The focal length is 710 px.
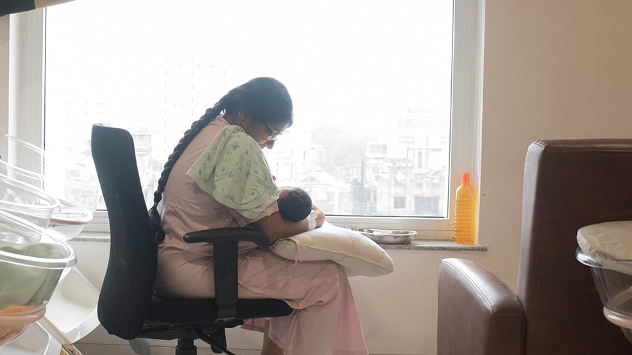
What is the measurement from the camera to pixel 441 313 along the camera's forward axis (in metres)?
2.30

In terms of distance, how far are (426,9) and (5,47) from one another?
180cm

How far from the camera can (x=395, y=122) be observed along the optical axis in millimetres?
3129

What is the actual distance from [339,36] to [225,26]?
0.50 meters

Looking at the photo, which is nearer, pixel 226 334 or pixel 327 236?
pixel 327 236

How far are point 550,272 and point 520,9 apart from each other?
4.73ft

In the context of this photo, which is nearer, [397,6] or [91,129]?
[91,129]

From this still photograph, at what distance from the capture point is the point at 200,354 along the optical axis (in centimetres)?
294

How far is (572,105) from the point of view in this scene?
9.63ft

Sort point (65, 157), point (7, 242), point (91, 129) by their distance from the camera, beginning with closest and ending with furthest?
1. point (7, 242)
2. point (91, 129)
3. point (65, 157)

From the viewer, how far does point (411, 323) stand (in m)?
2.97

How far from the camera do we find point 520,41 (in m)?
2.92

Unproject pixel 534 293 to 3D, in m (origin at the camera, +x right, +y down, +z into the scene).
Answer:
(0.54, 0.29, 1.82)

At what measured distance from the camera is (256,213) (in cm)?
220

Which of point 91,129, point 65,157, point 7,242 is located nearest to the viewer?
point 7,242

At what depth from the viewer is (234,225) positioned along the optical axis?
2.34 meters

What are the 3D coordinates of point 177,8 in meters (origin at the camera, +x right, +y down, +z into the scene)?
(-0.61, -0.75, 3.05)

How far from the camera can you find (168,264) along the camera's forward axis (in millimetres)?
2249

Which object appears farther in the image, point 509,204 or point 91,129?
point 509,204

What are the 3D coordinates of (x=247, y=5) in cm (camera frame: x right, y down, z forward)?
(-30, -75, 307)

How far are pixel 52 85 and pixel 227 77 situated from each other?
78 cm

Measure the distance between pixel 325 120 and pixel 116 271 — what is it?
1.29m

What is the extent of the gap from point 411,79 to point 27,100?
1687mm
